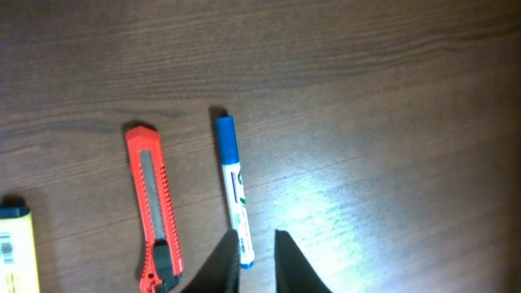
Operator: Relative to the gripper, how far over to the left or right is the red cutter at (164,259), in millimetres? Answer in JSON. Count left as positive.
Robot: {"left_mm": 79}
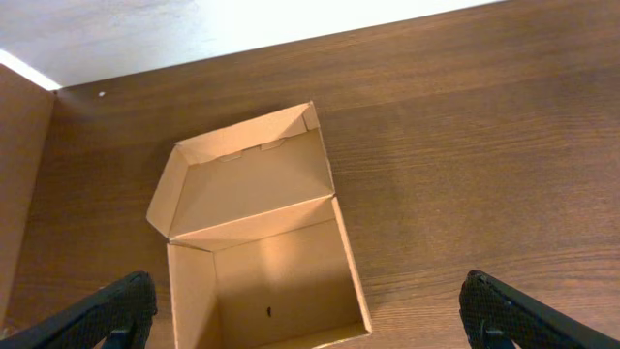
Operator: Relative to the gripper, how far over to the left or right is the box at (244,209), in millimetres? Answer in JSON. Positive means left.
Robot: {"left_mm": 75}
